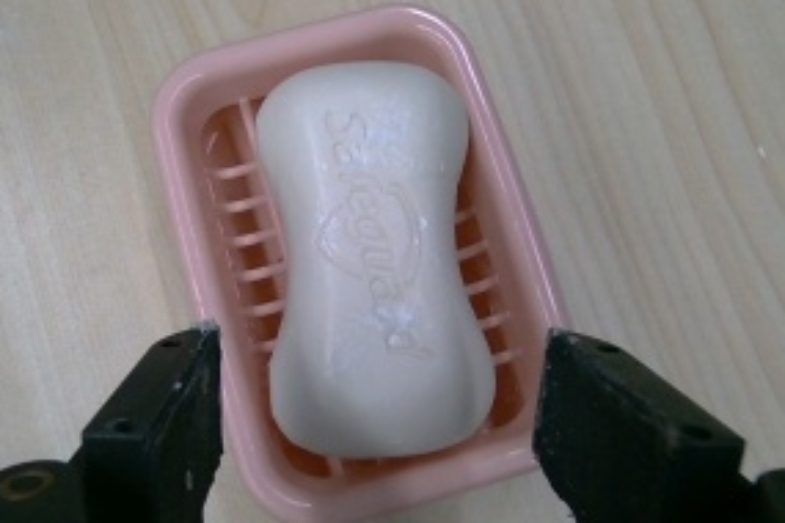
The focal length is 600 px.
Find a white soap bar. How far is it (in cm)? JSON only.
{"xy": [373, 254], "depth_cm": 12.9}
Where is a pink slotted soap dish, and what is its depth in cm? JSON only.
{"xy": [194, 172], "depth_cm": 14.9}
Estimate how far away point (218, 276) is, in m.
0.14
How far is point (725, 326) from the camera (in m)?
0.18
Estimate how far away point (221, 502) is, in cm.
16.7
